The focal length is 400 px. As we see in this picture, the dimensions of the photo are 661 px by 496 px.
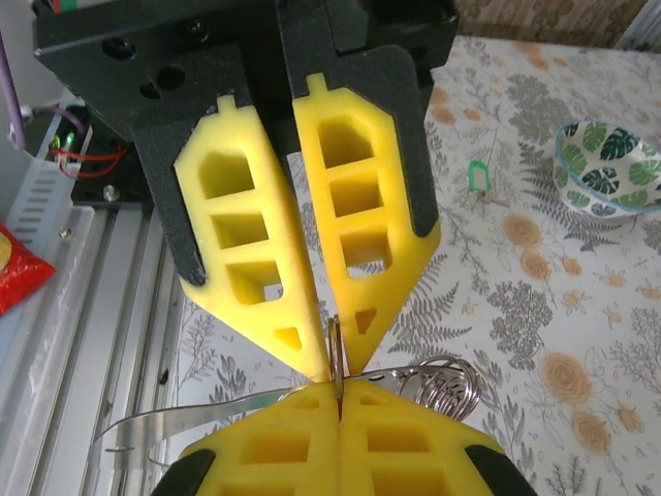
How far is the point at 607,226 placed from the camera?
42.5 centimetres

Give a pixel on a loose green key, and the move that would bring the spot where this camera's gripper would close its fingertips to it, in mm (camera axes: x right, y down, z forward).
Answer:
(477, 176), offset (157, -114, 349)

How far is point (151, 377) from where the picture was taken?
0.29 meters

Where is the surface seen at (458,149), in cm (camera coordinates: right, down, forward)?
(14.3, -11.3, 46.2)

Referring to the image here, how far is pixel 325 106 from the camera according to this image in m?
0.08

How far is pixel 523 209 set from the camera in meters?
0.42

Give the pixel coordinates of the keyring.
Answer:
[446,380]

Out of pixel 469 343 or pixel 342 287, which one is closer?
pixel 342 287

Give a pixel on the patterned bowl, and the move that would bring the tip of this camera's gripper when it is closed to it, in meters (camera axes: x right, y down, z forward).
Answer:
[608,165], offset (0.306, -0.127, 0.352)

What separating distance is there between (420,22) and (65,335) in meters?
0.32

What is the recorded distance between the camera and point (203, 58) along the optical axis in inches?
3.33

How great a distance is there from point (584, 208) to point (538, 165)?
0.09 m

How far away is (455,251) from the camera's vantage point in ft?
1.26

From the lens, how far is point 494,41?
604mm

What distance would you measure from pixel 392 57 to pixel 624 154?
471 mm

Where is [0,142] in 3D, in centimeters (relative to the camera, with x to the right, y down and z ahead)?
(-32.2, -10.2, 38.6)

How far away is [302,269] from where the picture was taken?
0.09 metres

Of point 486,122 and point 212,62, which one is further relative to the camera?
point 486,122

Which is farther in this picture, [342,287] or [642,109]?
[642,109]

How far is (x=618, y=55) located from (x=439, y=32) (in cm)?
71.4
